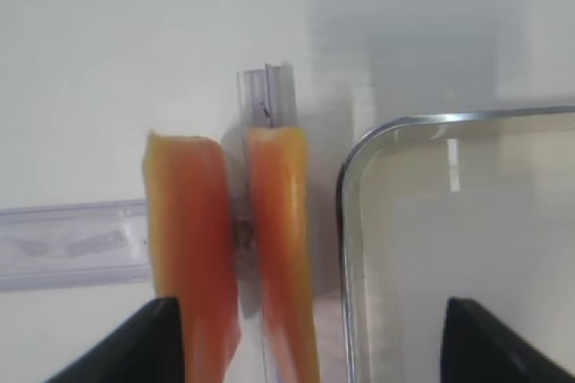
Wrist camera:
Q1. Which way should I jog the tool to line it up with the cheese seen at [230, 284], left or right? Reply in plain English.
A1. Relative to the gripper, the cheese seen at [230, 284] is on the left.

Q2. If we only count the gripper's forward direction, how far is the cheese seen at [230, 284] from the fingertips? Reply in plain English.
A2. The gripper's remaining advance to be level with the cheese seen at [230, 284] is 3.2 inches.

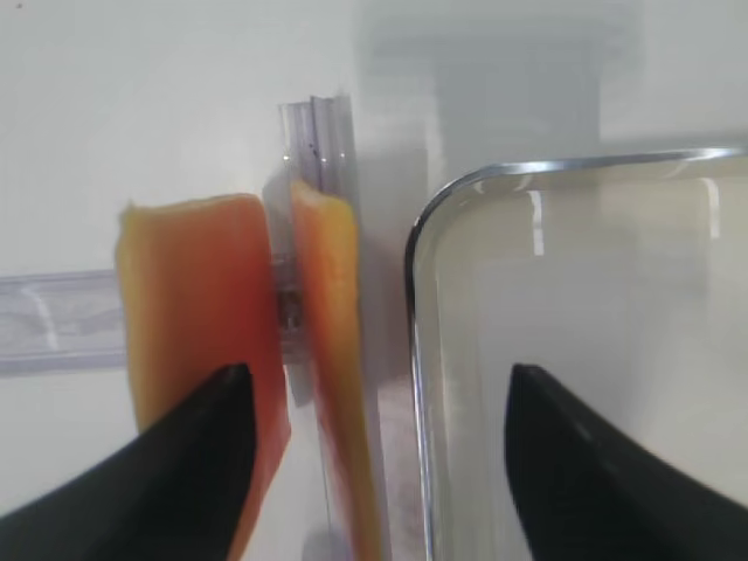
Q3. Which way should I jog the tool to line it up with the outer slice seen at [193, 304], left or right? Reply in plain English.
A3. Relative to the gripper, the outer slice seen at [193, 304] is on the left.

